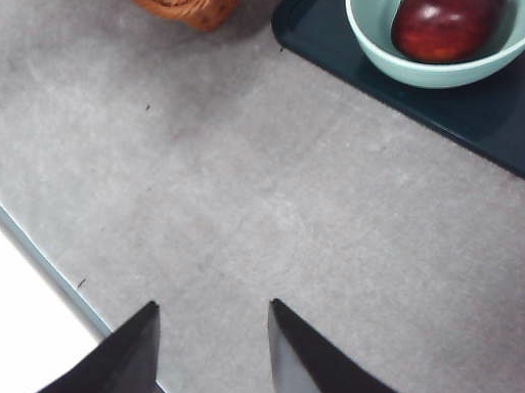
1. To centre the plum in a zoomed-in view, which direction should the view window pan, right or left?
right
2. If one sentence says the bowl near (378, 33) is not left of centre and another says the bowl near (378, 33) is not right of centre, which sentence is correct, the second or the first?
the first
3. Which side edge, right or left, would the plum leave the frame through if it took the shortest horizontal path out?
right
